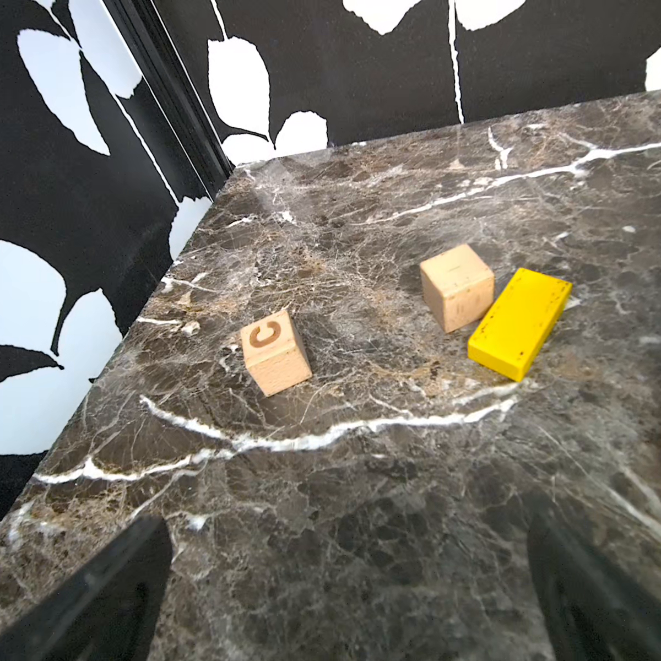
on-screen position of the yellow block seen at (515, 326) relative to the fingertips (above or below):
above
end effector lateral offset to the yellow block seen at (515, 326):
8 cm right
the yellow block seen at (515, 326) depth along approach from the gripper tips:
10 cm
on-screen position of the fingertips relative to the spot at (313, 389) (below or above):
below
